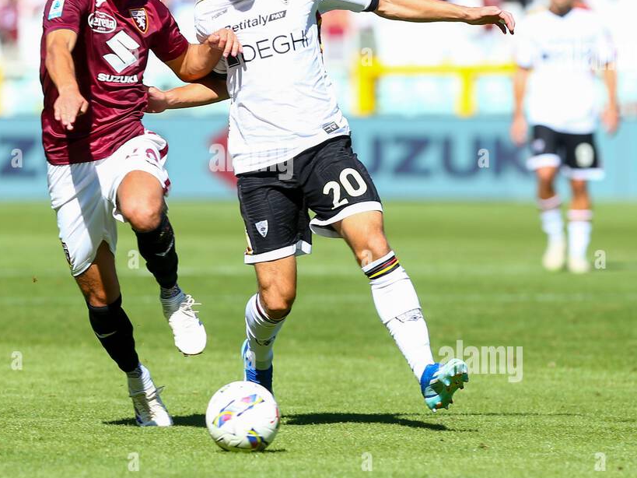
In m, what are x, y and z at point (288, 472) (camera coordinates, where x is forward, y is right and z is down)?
(6.43, -0.11, 0.88)

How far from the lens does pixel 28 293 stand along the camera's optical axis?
14142 millimetres

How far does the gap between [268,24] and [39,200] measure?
18.6 meters

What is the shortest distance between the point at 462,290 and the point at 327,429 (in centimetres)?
688

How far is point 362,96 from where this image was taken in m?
26.2

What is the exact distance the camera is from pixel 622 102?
25.7 meters

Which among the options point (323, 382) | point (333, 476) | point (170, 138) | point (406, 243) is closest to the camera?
point (333, 476)

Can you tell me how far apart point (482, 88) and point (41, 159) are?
22.5 feet

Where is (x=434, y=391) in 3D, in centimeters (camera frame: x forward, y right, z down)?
(718, 49, 64)

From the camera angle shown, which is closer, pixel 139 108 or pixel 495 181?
pixel 139 108

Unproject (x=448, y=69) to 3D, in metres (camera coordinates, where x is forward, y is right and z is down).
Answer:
(26.28, 2.01, -2.62)

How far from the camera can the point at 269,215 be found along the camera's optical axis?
309 inches

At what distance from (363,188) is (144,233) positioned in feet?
3.35

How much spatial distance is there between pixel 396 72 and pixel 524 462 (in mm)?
20064

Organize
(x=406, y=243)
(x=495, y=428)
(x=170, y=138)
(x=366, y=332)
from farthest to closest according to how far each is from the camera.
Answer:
(x=170, y=138) → (x=406, y=243) → (x=366, y=332) → (x=495, y=428)

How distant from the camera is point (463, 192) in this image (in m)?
26.2

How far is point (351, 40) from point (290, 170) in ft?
62.0

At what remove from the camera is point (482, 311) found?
510 inches

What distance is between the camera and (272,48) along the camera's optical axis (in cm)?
785

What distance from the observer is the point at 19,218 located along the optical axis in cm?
2272

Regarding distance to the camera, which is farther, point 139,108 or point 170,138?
point 170,138

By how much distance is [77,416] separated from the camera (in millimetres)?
8009

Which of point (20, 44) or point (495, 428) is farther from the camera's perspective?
point (20, 44)
